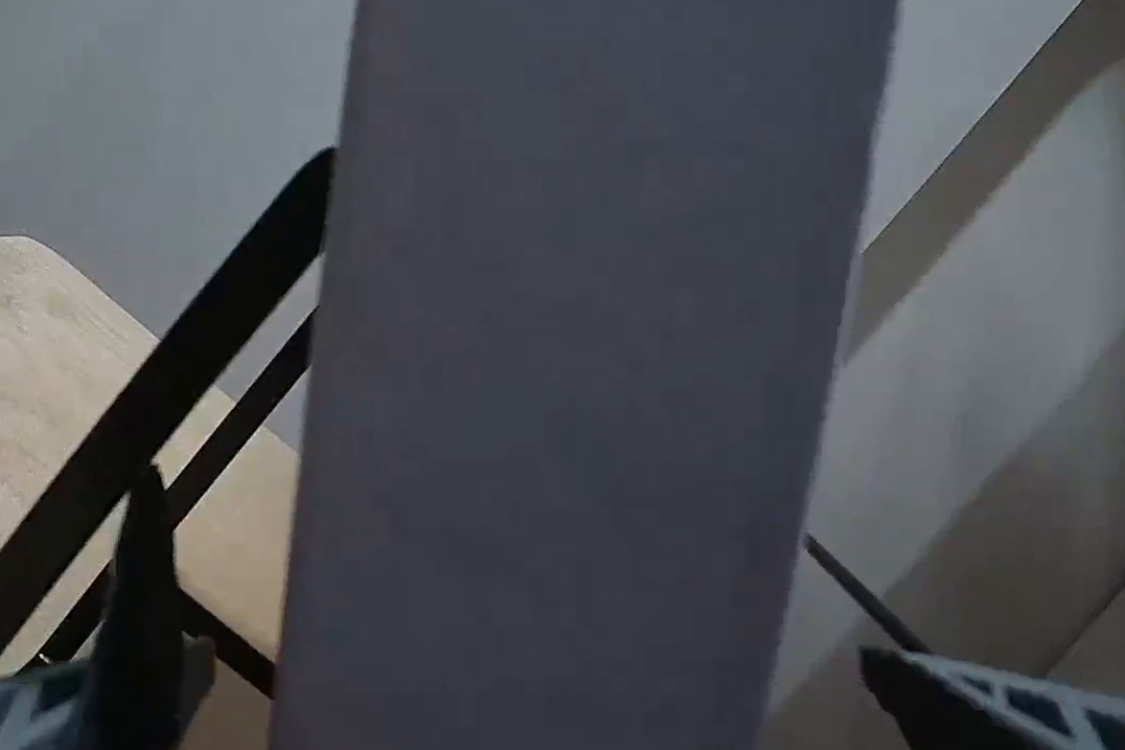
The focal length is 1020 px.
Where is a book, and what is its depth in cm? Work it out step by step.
Pixel: (620, 205)
Edges: (318, 306), (831, 387)
Apparent span = √((831 − 318)² + (387 − 306)²) = 519 px
Actual span ≈ 3.6 cm
Distance = focal length × actual span ÷ apparent span = 1020 × 3.6 ÷ 519 = 7.1 cm
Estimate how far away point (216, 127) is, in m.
1.412
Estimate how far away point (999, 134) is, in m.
1.512
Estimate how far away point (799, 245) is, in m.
0.069
